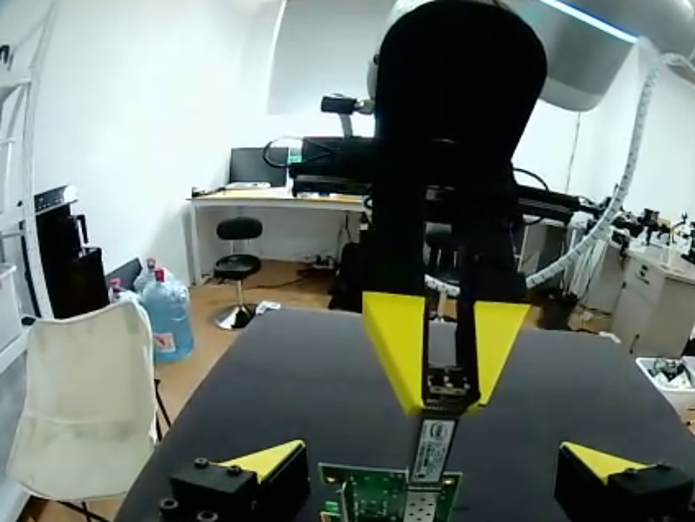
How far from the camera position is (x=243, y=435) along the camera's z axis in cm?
33.1

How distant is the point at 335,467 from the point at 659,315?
1.97 metres

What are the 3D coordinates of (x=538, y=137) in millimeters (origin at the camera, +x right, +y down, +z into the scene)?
(1527, -1127, 2482)

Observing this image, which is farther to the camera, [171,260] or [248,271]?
[171,260]

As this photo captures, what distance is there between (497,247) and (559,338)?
1.679 ft

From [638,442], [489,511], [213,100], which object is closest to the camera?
[489,511]

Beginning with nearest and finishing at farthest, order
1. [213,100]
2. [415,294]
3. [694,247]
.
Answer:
[415,294]
[694,247]
[213,100]

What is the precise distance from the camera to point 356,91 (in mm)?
2744

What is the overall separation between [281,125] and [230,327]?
183.4 centimetres

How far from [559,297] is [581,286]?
280 millimetres

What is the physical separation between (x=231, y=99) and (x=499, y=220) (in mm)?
3309

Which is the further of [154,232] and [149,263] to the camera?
[154,232]

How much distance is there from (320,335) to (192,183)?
2538mm

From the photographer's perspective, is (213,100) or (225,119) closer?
(213,100)

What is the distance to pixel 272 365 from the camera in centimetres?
45.9

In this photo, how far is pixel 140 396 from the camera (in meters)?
0.82

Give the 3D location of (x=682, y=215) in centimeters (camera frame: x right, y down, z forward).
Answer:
(275.4, -56.3, 188.9)

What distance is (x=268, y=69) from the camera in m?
2.83

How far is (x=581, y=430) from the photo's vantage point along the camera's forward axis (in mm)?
305

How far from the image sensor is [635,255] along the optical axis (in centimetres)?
144.4

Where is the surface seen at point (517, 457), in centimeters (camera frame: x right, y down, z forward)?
(17.1, 20.3, 28.5)

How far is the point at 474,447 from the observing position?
1.002 ft

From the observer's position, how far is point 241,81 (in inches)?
113.70
